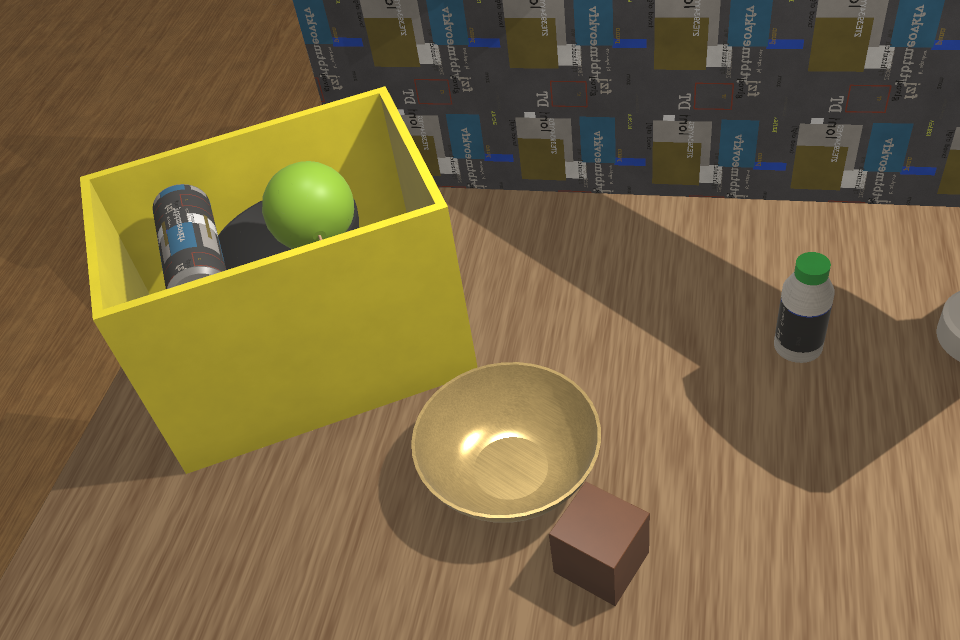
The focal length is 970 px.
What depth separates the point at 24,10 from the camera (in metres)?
3.545

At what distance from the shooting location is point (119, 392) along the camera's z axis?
1017 mm

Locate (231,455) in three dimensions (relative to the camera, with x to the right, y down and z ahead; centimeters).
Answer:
(-24.0, 13.1, 93.8)

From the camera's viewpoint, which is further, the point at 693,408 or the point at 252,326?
the point at 693,408

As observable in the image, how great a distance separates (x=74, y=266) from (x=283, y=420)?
1.840m

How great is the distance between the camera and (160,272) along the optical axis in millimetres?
1002

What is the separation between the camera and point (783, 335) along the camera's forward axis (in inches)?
36.46

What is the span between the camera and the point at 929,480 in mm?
837

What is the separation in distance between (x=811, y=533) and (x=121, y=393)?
2.265 feet

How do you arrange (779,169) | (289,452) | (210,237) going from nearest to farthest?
(210,237) → (289,452) → (779,169)

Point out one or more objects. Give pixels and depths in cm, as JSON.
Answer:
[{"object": "bottle", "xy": [805, 309], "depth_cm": 88.5}, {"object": "block", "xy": [600, 542], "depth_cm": 76.3}]

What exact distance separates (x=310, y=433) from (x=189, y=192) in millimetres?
256

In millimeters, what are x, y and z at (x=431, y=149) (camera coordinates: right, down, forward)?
(-79, -278, 1584)

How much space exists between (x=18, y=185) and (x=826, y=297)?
2.562 m

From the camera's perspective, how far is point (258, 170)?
958 mm

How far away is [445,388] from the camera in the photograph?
0.900 metres

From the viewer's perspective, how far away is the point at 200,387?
86.4cm

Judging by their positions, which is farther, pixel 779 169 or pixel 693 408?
pixel 779 169
